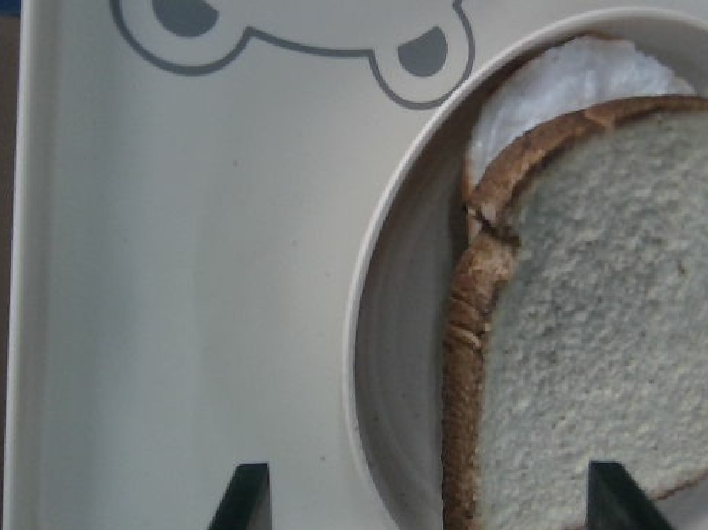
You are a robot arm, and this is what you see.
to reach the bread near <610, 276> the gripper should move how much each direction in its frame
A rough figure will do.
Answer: 5 cm to the right, then 5 cm up, then 4 cm forward.
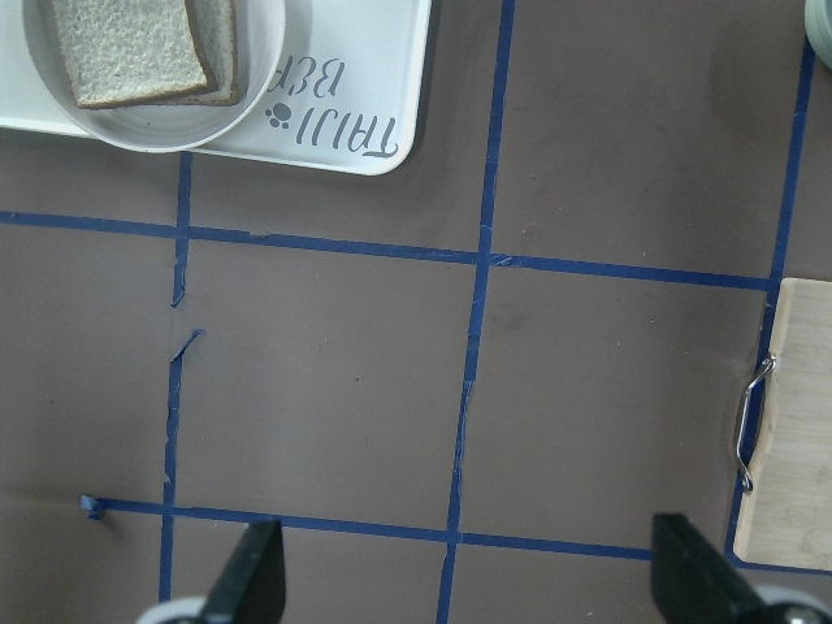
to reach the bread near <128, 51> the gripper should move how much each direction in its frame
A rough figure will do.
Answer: 22 cm to the left, then 22 cm up, then 30 cm forward.
